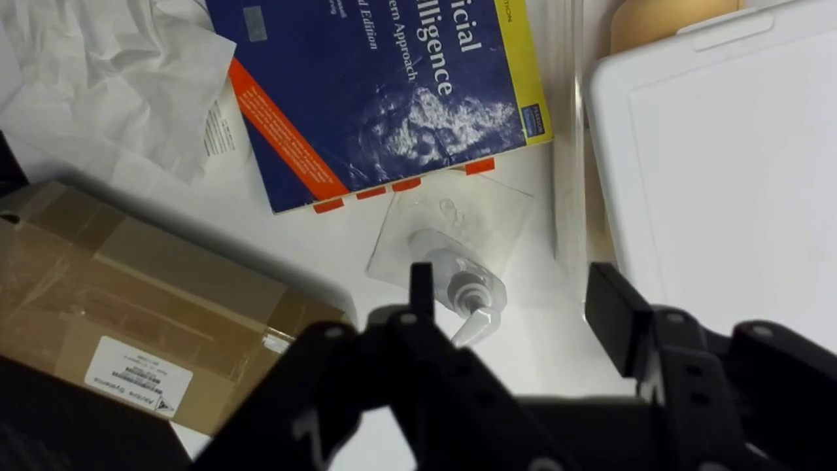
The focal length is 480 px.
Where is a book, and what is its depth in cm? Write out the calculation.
Location: (388, 87)
Edges: (240, 106), (532, 44)
Size in the image = sqrt((532 - 240)^2 + (106 - 44)^2) = 299 px
Physical size: about 24.1 cm
Depth = focal length * physical size / size in the image = 480 * 24.1 / 299 = 38.7 cm
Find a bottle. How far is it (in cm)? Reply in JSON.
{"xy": [469, 288], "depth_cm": 32.2}
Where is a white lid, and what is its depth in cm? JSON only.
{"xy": [713, 102], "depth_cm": 32.9}
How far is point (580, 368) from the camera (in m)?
0.499
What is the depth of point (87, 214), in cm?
38.0
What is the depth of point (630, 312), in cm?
13.3
